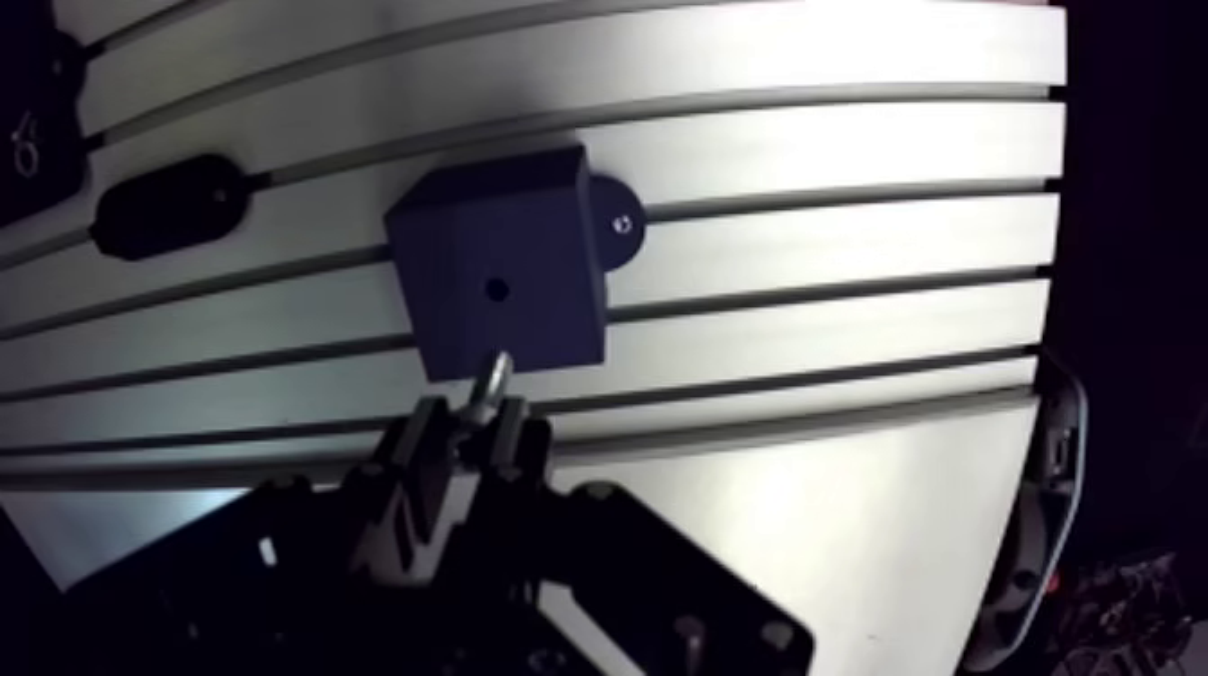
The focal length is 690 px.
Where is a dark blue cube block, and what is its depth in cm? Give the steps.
Location: (493, 243)
Endpoints: (402, 281), (596, 253)
Apparent size = √((596 − 402)² + (281 − 253)²) = 196 px
Physical size ≈ 7.6 cm
Distance from the camera = focal length × physical size ÷ apparent size = 690 × 7.6 ÷ 196 = 26.8 cm
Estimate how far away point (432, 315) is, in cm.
26.8
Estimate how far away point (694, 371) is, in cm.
35.9
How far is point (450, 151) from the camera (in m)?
0.307
